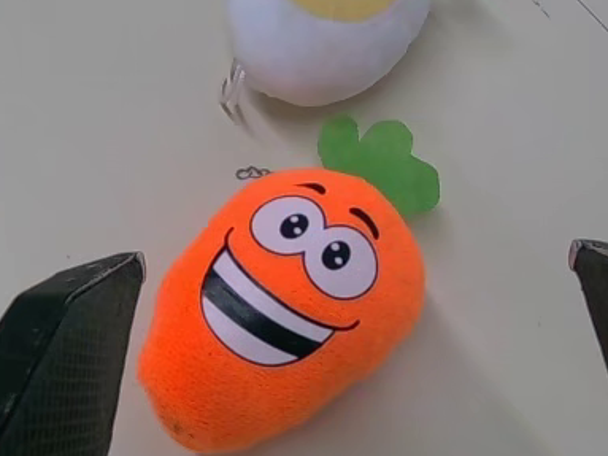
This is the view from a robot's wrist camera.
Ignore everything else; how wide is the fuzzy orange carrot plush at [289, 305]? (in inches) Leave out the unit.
2.3

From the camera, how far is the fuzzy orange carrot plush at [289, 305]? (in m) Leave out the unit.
0.152

